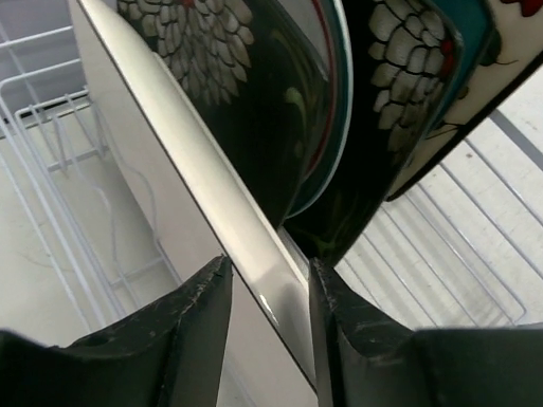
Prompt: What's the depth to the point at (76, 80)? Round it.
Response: 36 cm

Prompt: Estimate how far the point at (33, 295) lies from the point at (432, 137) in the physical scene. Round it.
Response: 31 cm

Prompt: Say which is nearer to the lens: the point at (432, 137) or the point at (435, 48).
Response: The point at (435, 48)

